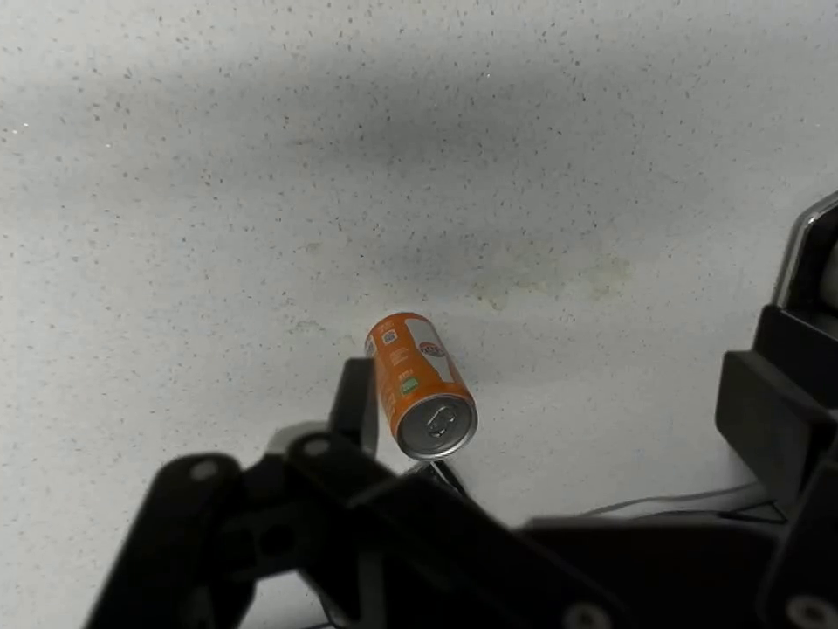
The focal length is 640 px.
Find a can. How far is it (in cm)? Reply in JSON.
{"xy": [427, 400], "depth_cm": 39.1}
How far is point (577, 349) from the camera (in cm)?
54.1
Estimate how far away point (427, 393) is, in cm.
39.2
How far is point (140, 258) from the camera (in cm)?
40.3
